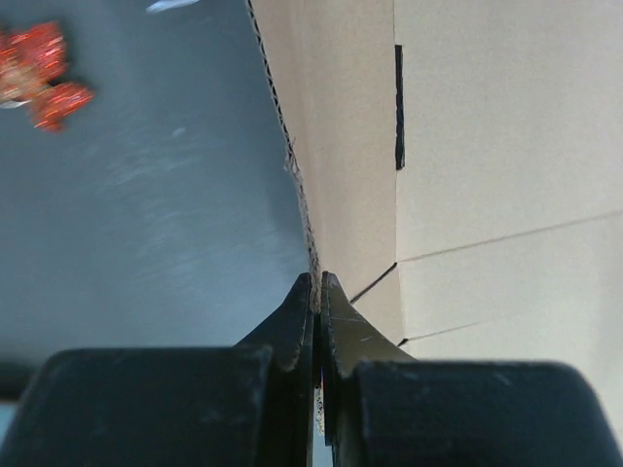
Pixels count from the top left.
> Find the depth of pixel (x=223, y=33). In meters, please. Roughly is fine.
Around 0.17 meters.
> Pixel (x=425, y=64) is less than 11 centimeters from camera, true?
No.
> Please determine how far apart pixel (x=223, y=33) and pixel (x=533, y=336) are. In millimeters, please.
Around 287 millimeters.
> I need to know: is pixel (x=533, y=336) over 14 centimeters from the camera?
Yes.
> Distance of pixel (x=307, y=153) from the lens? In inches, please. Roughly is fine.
Around 8 inches.
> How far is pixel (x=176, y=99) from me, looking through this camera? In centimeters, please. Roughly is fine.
Around 18 centimeters.
